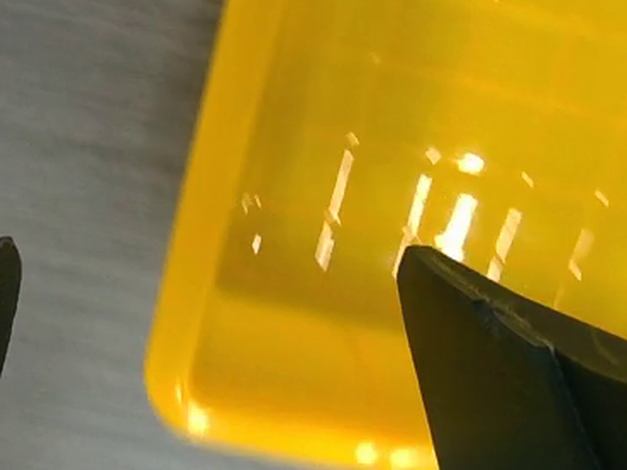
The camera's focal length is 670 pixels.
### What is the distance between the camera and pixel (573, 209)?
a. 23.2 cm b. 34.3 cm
a.

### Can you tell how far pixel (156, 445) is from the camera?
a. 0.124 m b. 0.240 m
b.

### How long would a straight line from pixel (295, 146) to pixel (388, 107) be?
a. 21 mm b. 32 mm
b.

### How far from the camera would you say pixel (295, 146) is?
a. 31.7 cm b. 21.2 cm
b.

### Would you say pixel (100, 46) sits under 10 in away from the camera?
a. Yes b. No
a.

